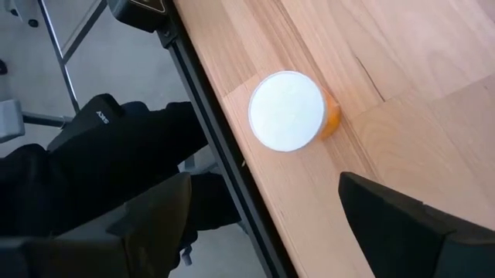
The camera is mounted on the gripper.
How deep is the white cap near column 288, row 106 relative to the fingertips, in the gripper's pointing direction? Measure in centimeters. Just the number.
4.1
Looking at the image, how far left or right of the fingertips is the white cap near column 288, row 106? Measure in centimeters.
1.2 to the right
